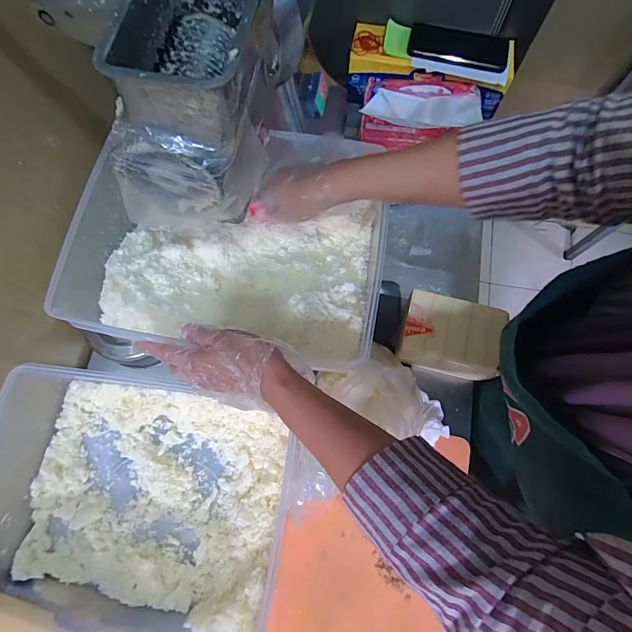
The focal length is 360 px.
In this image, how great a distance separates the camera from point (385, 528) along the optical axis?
270 mm

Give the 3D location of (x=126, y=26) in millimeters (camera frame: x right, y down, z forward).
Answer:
(-131, -201, 253)

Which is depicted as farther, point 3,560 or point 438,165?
point 3,560

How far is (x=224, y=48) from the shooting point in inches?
13.31

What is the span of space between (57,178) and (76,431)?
1.164ft

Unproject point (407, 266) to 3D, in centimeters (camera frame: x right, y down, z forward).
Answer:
(15.3, -8.2, 60.5)

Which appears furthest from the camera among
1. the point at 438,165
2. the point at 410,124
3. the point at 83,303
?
the point at 410,124

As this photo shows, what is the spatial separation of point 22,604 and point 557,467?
599 millimetres

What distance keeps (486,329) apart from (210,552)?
1.576ft

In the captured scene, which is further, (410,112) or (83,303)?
(410,112)

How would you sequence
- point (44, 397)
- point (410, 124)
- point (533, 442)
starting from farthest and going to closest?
point (410, 124)
point (44, 397)
point (533, 442)

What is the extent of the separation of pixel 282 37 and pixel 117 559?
25.88 inches

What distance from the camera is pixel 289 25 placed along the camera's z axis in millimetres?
366

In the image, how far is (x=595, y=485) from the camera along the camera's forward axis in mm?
216

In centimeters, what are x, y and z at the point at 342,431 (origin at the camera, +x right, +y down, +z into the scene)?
(2.2, 9.9, 31.1)

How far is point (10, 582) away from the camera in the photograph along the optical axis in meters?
0.464

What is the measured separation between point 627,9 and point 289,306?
157.6 centimetres

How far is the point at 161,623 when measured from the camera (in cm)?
44.0

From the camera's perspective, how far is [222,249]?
0.482 m

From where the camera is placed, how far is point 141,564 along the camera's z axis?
1.550 ft

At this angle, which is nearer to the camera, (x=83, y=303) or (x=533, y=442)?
(x=533, y=442)

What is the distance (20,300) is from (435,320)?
1.740 ft

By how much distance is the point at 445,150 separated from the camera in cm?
34.9
